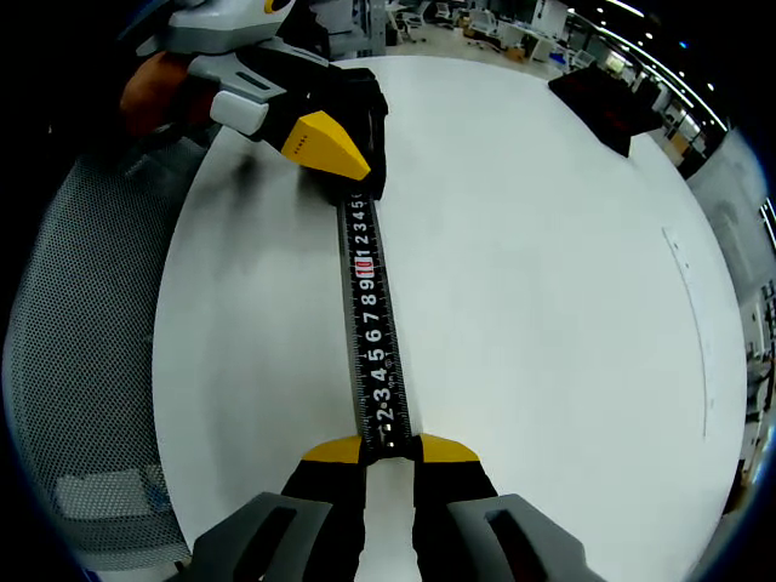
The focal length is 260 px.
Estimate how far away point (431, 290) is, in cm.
15.2
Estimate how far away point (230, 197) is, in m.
0.180
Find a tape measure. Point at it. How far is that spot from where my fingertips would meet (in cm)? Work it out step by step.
Where the fingertips would meet: pixel (397, 425), depth ≈ 12.5 cm
Tape measure: pixel (376, 363), depth ≈ 11.8 cm
Forward = object depth - fingertip depth = 11.8 - 12.5 = -0.7 cm
Right of the fingertips ≈ -1.0 cm
Down from the fingertips ≈ -3.6 cm
Straight-line distance = √(forward² + right² + down²) = √((-0.7)² + (-1.0)² + (-3.6)²) = 3.8 cm
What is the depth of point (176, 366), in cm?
13.2
